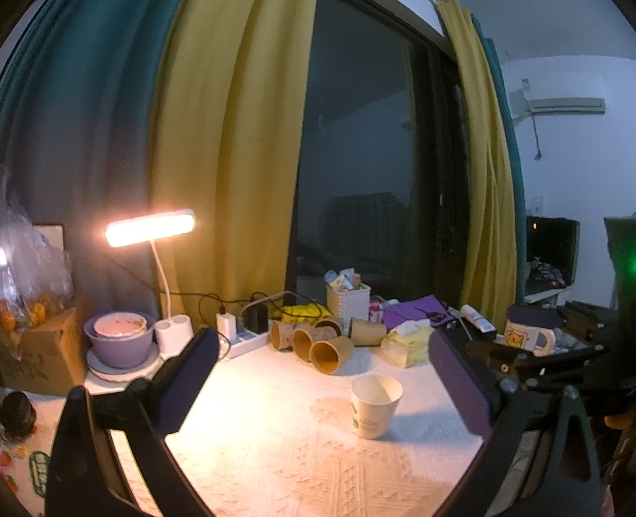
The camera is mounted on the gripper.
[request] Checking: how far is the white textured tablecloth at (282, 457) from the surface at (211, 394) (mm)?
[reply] Close to 184 millimeters.
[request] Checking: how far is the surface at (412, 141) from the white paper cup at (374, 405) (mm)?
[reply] Close to 1298 millimeters.
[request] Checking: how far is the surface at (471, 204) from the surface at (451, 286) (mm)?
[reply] Close to 411 millimeters.
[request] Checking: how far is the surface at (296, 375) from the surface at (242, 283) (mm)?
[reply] Close to 256 millimeters.
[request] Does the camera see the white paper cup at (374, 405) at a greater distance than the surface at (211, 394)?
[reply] No
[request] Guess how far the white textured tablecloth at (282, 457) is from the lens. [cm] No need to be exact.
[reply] Maybe 26 centimeters.
